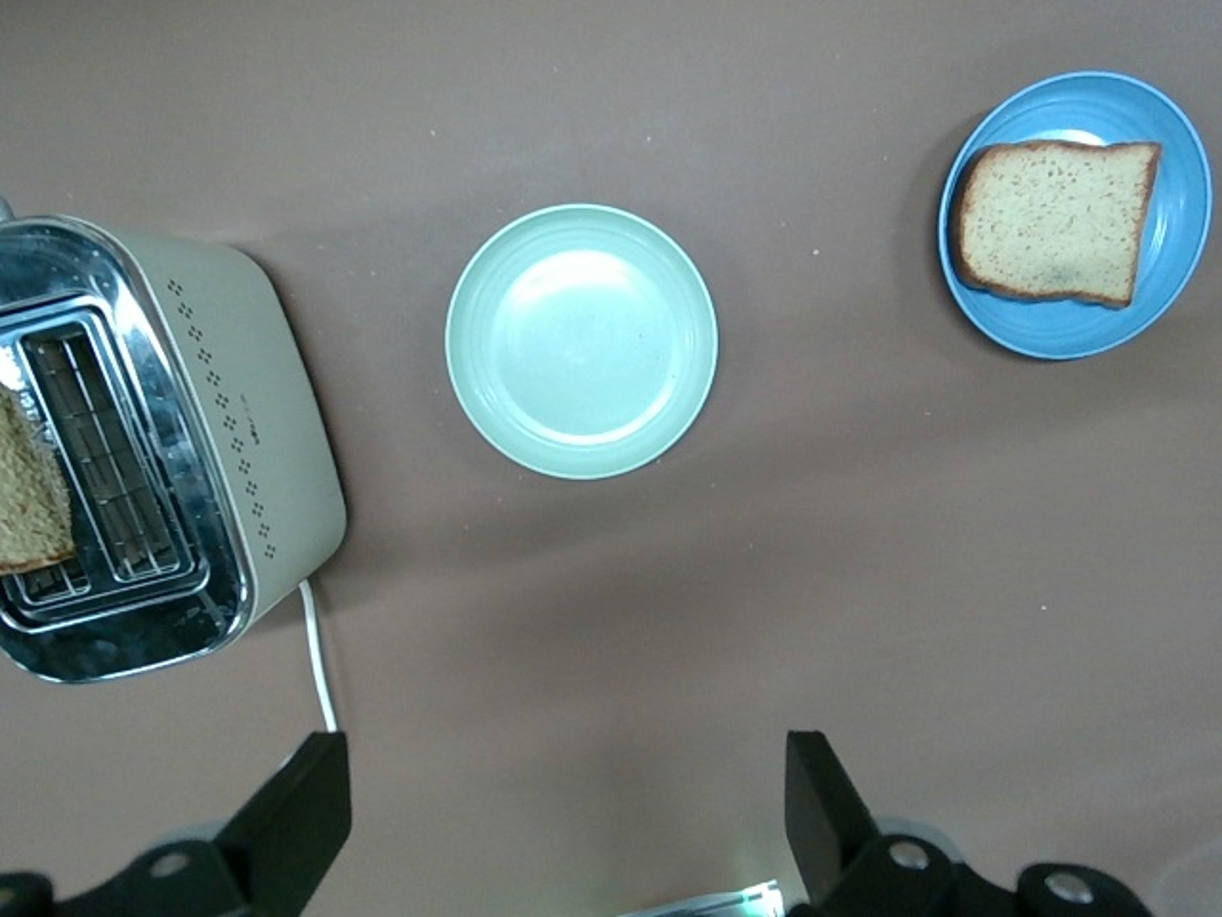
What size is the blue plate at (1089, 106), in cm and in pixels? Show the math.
Physical span ≈ 20.2 cm
Opposite edges: (970, 319), (1178, 111)
Span in the image = sqrt((1178 - 970)^2 + (319 - 111)^2) = 294 px
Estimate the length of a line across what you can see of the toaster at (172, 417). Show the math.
Physical span ≈ 24.4 cm
Opposite edges: (172, 239), (172, 661)
Span in the image = 661 - 239 = 422 px
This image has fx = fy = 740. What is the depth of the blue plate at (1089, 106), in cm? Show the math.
Depth = focal length * physical span / span in the image = 740 * 20.2 / 294 = 50.8 cm
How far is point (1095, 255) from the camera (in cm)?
53.3
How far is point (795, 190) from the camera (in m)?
0.543
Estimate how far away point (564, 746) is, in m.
0.631
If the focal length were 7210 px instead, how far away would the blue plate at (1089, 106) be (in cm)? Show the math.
Depth = focal length * physical span / span in the image = 7210 * 20.2 / 294 = 495.4 cm
